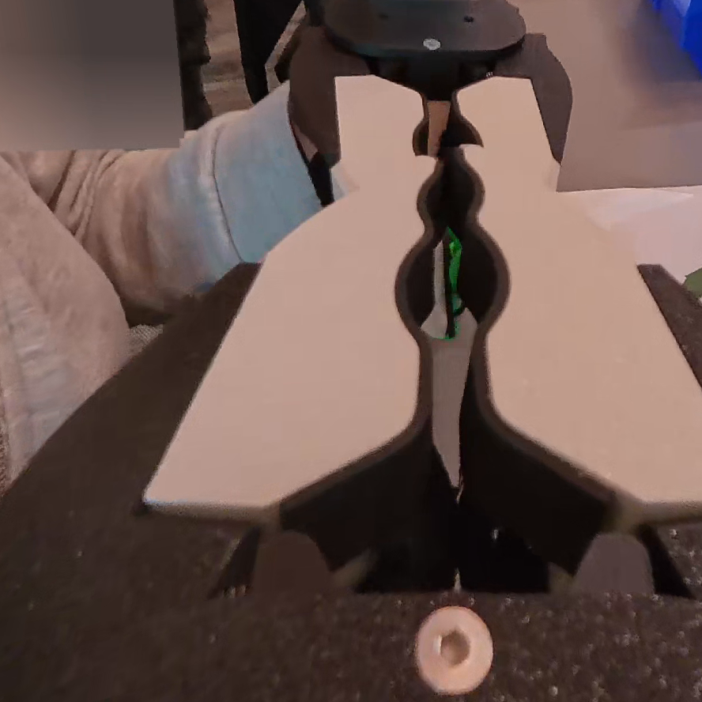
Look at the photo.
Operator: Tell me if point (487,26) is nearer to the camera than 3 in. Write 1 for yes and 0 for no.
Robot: 0
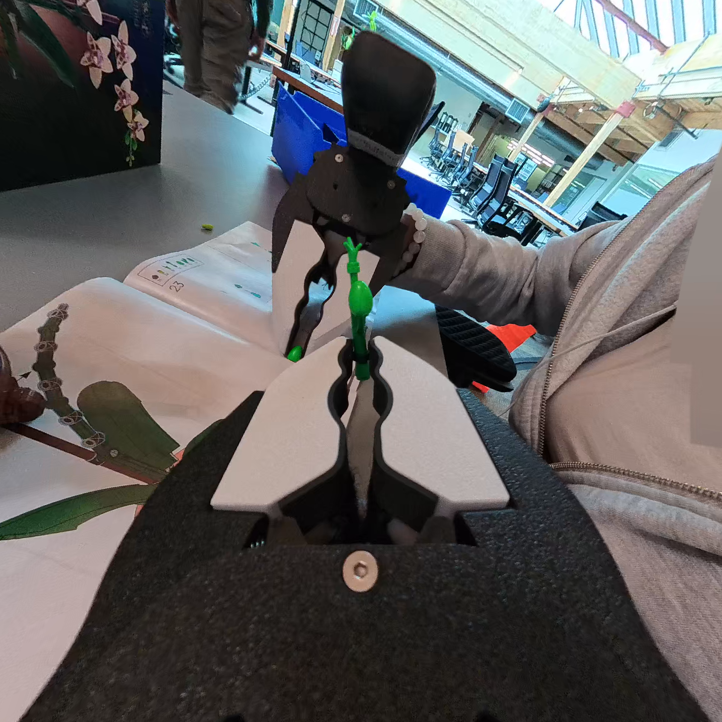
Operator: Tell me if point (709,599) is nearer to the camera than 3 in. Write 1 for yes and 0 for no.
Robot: 0
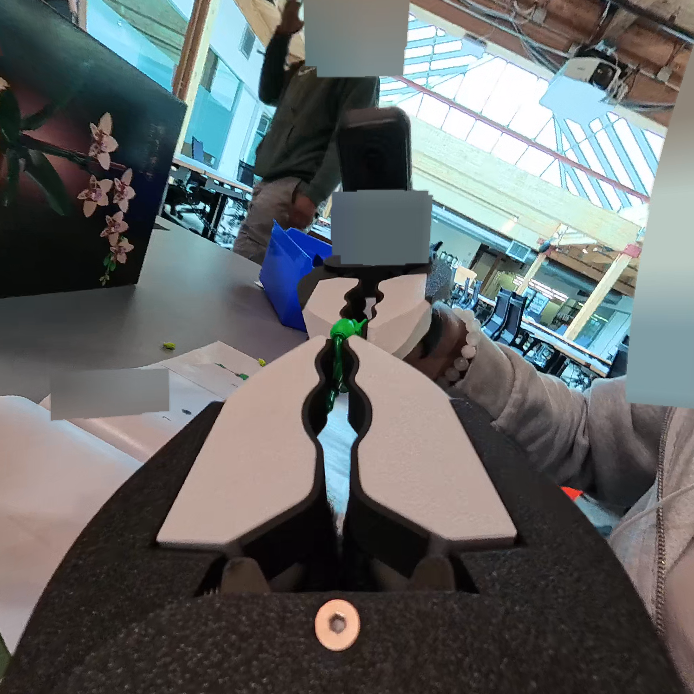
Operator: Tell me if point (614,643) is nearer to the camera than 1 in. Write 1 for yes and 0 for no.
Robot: 0
